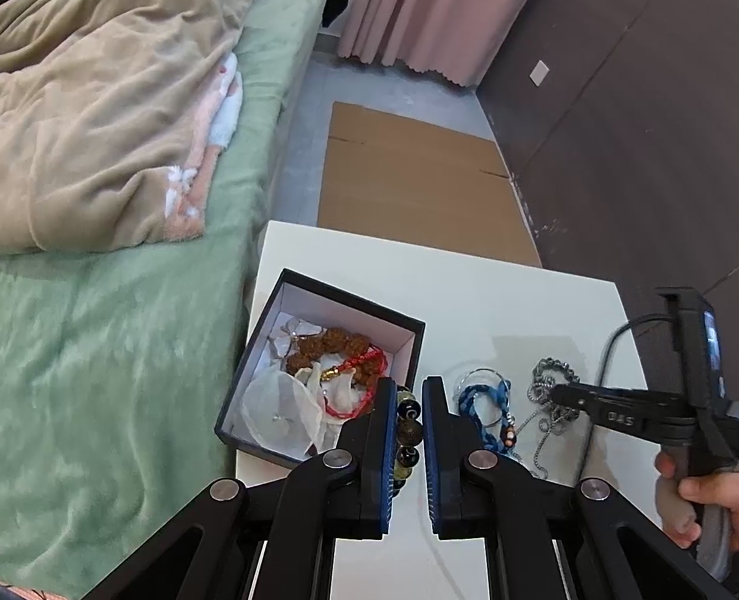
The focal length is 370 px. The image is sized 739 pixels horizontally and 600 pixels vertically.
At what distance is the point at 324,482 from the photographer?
0.073 metres

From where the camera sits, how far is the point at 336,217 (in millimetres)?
933

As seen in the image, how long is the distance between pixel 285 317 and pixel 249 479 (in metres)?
0.119

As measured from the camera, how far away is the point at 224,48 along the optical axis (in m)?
0.401

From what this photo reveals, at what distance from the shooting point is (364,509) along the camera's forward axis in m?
0.069

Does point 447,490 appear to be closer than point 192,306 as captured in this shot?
Yes

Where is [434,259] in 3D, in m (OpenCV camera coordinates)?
(0.063, -0.039, 0.353)

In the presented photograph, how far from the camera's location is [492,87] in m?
1.384

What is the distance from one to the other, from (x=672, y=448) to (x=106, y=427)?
39.5 cm

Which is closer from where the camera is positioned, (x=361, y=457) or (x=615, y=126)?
(x=361, y=457)

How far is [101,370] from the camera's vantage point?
219 mm

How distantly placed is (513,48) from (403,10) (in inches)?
19.67

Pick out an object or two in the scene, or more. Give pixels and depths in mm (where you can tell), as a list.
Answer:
- dark wall panel (701, 118)
- open black box (344, 299): 245 mm
- beige blanket (76, 106)
- dark beaded bracelet (409, 432)
- green sheet (76, 385)

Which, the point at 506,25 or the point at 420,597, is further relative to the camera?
the point at 506,25

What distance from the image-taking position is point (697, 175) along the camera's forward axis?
50.9cm

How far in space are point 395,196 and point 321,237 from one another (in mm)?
745

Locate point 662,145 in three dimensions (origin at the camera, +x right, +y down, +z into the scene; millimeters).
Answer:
(680, -367, 600)

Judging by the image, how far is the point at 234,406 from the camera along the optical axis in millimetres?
196
